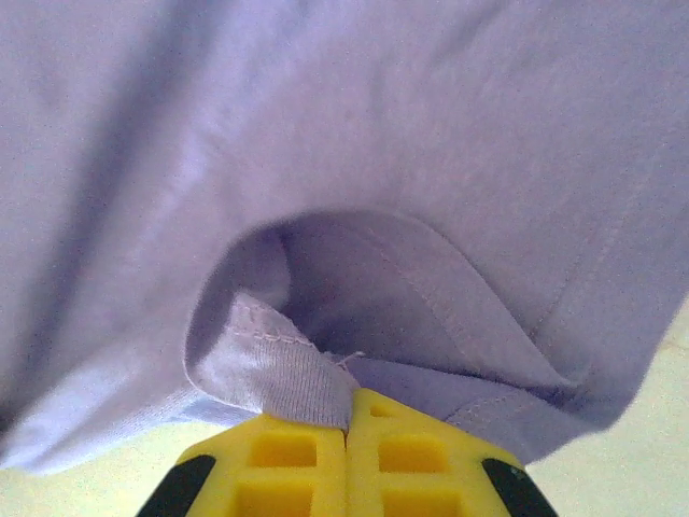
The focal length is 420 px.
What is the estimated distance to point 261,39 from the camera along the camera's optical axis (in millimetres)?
153

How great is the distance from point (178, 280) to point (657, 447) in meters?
0.187

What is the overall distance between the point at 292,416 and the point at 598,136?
12.7 centimetres

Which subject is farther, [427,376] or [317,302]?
[317,302]

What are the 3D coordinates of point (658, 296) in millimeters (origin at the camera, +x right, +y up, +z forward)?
(103, -12, 136)

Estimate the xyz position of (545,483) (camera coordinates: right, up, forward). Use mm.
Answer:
(74, -82, 153)

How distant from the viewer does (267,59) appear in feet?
0.505

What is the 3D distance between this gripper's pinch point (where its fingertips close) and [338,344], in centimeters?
6.4

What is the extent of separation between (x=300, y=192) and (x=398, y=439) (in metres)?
0.106

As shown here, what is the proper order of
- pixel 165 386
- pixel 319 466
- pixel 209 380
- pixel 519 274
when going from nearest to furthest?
pixel 319 466
pixel 209 380
pixel 519 274
pixel 165 386

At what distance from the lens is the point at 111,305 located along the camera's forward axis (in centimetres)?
18.6

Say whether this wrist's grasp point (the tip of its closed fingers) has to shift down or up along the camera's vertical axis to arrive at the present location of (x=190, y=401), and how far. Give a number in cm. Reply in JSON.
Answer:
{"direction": "down", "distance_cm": 2.4}

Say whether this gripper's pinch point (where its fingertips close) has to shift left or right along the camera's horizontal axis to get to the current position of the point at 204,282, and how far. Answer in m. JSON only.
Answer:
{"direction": "left", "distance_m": 0.057}

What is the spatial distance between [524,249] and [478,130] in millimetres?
43

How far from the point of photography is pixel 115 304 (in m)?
0.185

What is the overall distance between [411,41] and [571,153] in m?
0.064

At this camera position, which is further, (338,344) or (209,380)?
(338,344)

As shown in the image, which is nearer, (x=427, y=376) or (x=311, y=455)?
(x=311, y=455)

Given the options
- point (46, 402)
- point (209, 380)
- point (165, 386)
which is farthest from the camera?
point (46, 402)

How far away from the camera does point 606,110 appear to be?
132 millimetres

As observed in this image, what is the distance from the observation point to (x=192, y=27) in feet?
0.520

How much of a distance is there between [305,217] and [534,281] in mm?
84

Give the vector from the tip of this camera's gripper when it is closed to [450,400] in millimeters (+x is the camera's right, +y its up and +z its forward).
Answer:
(31, -9, 34)

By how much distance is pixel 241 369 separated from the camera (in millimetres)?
89

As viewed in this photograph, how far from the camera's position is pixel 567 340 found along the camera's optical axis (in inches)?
5.66

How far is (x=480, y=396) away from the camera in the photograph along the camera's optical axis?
0.130m

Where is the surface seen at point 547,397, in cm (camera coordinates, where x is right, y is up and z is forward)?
(6.9, -4.7, 14.1)
